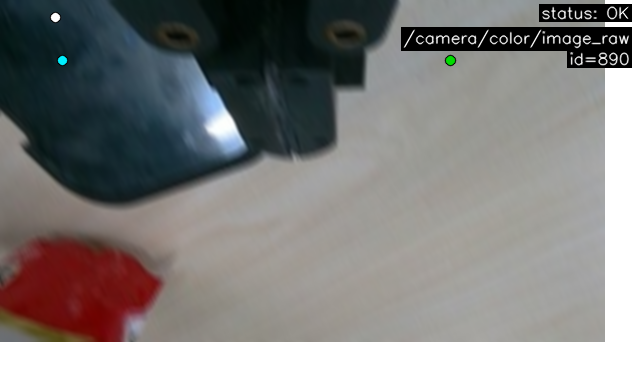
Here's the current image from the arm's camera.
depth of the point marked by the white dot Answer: 209 mm
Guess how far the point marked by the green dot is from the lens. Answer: 194 mm
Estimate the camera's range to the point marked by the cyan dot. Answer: 223 mm
